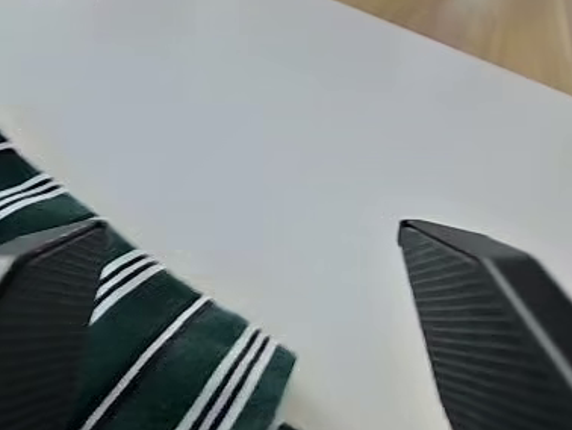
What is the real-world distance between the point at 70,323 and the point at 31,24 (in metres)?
0.192

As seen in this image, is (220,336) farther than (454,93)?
No

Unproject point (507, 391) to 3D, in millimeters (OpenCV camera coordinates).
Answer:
(31, 25, 67)

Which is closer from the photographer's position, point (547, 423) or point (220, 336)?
point (547, 423)

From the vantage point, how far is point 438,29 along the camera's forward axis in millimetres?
346

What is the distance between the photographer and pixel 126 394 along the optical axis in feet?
0.363

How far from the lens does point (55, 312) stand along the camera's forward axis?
7.8 cm

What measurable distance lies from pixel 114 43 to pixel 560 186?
23.4cm

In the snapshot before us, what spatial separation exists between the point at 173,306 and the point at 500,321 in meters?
0.089

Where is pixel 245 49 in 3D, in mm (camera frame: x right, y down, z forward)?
(-22, -91, 250)

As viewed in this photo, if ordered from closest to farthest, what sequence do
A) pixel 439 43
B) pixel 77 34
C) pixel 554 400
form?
pixel 554 400, pixel 77 34, pixel 439 43

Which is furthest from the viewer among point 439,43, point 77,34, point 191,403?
point 439,43

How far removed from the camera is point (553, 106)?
0.299m

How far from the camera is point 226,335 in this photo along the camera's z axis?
0.129 metres

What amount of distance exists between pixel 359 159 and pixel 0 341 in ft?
0.560

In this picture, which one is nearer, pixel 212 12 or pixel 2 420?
pixel 2 420

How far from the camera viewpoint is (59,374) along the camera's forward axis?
0.262 feet

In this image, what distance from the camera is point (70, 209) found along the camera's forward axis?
0.146 m

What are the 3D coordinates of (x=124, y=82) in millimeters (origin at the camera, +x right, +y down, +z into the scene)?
(-73, -60, 204)

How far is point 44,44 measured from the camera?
0.207 meters

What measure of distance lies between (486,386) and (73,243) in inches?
2.96

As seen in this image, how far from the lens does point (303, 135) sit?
21.2 centimetres

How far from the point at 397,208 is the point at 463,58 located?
17.2cm
